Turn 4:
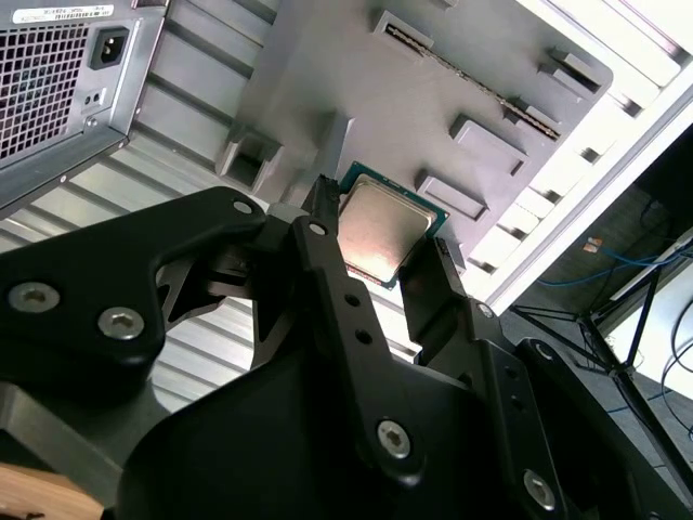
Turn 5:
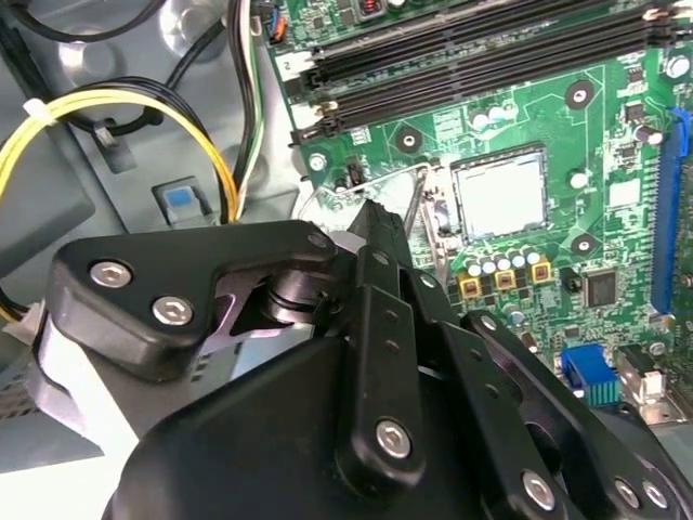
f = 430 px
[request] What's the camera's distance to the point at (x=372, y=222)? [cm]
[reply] around 14.8 centimeters
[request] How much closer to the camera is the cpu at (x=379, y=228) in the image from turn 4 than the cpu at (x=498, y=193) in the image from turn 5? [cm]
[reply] 5.3 centimeters
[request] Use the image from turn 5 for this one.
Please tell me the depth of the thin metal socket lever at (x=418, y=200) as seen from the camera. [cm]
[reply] around 20.9 centimeters
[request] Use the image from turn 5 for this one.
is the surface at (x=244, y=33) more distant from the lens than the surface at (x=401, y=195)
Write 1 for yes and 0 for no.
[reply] 0
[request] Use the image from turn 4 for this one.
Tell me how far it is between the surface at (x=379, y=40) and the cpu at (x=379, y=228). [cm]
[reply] around 19.0 centimeters
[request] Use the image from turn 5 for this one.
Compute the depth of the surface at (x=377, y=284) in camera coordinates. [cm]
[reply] around 10.7 centimeters
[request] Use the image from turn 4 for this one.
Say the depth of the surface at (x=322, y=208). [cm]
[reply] around 12.8 centimeters
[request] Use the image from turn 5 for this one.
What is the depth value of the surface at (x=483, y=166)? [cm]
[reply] around 19.8 centimeters
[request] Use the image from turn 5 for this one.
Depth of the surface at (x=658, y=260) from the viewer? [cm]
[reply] around 21.6 centimeters
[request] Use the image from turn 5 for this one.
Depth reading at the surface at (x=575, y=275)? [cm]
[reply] around 21.9 centimeters
